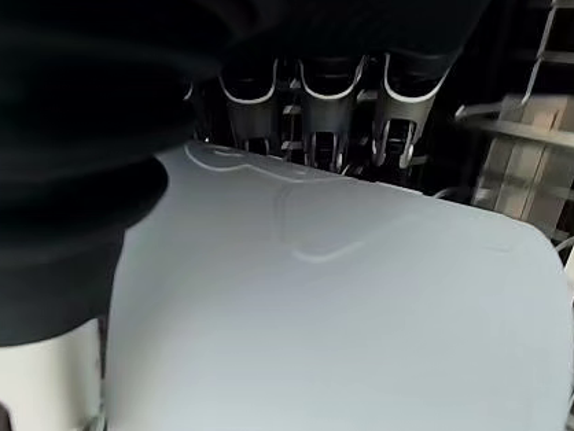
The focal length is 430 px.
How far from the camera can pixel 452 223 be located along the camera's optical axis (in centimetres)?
11.1

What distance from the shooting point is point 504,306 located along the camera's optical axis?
0.342 ft

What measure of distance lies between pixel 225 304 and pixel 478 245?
0.211 feet

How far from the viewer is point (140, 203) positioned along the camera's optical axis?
0.065 metres

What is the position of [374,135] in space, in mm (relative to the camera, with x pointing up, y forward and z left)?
(26, 144, -29)

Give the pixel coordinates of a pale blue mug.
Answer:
(330, 369)

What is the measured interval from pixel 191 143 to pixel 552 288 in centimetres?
9.8

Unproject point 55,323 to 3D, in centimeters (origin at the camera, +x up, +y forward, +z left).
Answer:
(-1.7, 6.7, 3.7)

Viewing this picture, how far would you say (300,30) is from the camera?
0.256 ft

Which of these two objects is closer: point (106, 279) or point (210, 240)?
point (106, 279)

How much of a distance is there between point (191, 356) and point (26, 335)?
37mm

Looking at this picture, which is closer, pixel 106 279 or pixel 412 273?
pixel 106 279

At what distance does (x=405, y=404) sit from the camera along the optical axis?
97mm

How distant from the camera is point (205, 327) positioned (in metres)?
0.095

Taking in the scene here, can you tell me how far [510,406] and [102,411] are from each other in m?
0.091

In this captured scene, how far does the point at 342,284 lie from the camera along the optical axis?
0.101 meters

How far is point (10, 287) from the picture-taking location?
61mm
